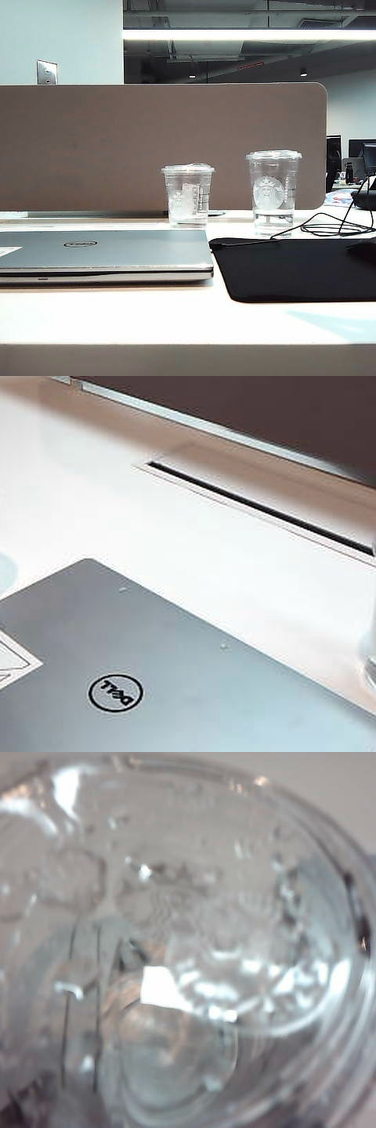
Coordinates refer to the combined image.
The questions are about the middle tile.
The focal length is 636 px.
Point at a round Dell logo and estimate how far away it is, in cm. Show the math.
Pixel: (108, 693)
Opposite edges: (89, 693), (142, 693)
Size in pixels = 142 − 89 = 53 px
Real size ≈ 3.9 cm
Depth = focal length × real size / size in pixels = 636 × 3.9 / 53 = 46.8 cm
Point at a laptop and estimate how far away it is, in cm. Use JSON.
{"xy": [193, 746], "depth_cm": 42.8}
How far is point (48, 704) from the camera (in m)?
0.463
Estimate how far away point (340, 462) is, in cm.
78.7
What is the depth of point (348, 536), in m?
0.682
